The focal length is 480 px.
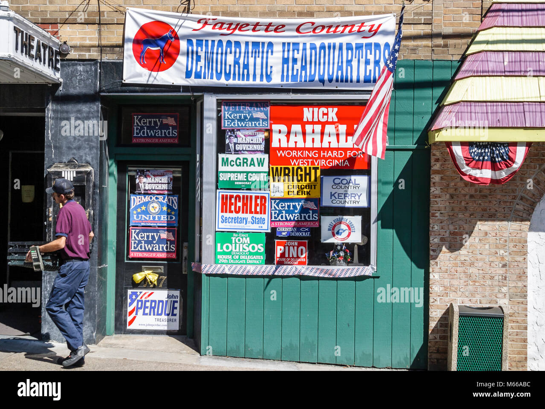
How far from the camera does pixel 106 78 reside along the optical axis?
242 inches

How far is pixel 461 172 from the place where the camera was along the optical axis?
5396 mm

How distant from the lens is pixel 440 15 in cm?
595

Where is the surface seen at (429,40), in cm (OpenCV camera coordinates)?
(196, -204, 596)

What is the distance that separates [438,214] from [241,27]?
3.36 metres

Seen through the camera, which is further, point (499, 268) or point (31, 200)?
point (31, 200)

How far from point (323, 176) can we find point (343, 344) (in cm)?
210

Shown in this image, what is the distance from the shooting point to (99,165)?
6159 millimetres

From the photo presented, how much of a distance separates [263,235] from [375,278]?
150 centimetres

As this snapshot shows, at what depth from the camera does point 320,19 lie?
594 centimetres

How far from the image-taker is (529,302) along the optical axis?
18.9 ft

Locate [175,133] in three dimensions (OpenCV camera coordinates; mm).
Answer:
(-1316, -960, 6481)

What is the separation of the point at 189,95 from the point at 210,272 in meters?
2.25

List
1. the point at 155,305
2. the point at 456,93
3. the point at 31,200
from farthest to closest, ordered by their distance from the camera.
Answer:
the point at 31,200, the point at 155,305, the point at 456,93

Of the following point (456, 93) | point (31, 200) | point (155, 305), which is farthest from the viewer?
point (31, 200)

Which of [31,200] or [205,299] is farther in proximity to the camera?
[31,200]

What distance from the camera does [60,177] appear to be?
606 cm

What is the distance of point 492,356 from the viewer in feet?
17.7

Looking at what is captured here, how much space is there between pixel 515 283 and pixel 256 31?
4.42 meters

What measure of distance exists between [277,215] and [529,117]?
10.1 feet

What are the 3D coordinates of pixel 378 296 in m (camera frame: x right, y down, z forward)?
(1.32, 1.14, 5.92)

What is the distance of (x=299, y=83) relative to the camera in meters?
5.95
